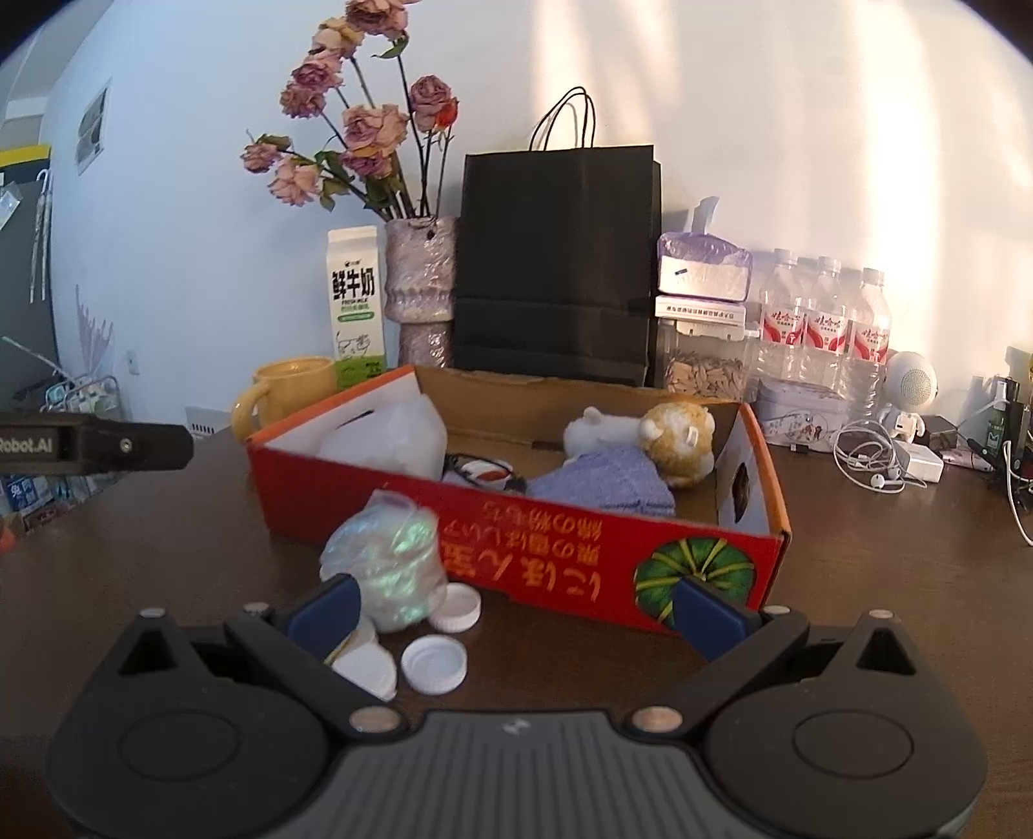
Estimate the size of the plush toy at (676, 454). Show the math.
Real size ~ 6.0 cm
Edge pixels: (676, 402), (676, 488)
Size in pixels = 488 - 402 = 86 px
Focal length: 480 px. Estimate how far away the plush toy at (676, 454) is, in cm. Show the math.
Depth = focal length * real size / size in pixels = 480 * 6.0 / 86 = 33.5 cm
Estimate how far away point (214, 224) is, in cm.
85.8
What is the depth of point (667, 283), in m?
0.474
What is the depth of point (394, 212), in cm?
59.4
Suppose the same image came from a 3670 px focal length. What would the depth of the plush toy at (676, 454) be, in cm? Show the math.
Depth = focal length * real size / size in pixels = 3670 * 6.0 / 86 = 256.0 cm
